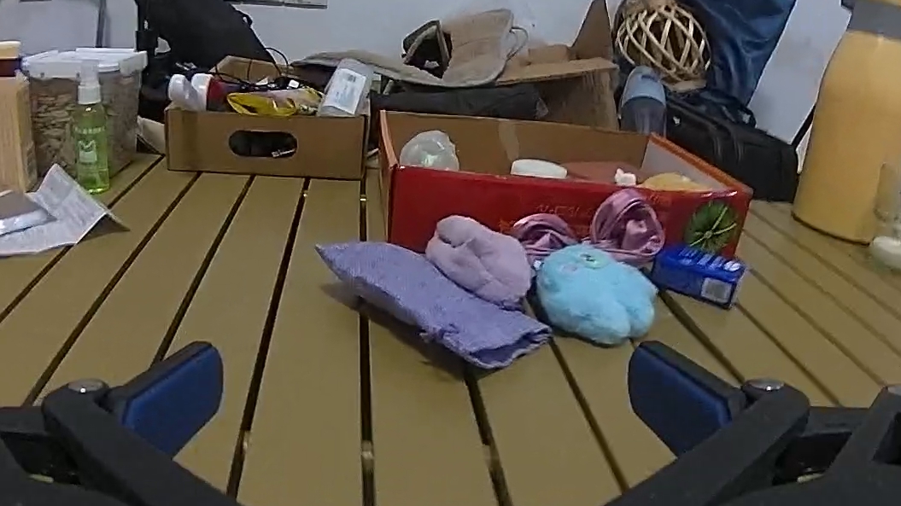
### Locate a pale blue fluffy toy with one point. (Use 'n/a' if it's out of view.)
(x=592, y=292)

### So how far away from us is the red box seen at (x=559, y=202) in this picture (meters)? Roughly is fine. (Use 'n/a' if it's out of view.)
Roughly 0.49 m

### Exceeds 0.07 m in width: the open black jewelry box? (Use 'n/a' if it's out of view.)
n/a

